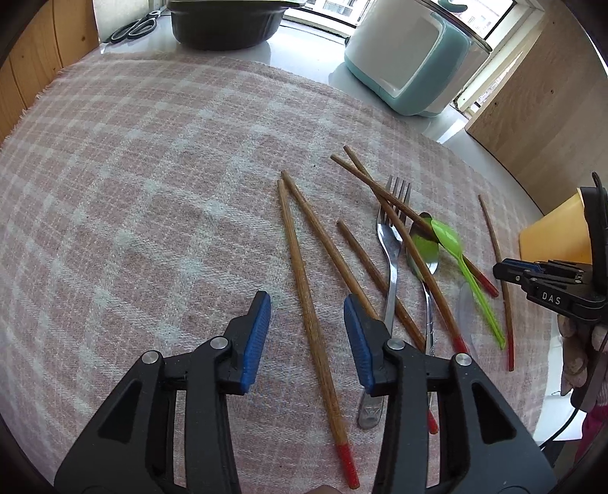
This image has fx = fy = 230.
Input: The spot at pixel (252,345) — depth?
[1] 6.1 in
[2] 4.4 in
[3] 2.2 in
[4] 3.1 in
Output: [4]
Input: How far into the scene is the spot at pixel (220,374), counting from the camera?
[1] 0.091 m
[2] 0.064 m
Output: [2]
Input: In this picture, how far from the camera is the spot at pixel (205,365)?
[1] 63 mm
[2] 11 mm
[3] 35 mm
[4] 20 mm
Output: [1]
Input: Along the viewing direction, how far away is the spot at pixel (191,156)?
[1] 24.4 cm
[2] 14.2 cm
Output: [2]
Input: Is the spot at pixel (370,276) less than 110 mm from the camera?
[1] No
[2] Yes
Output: [1]
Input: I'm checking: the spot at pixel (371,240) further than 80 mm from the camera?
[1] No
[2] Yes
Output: [2]
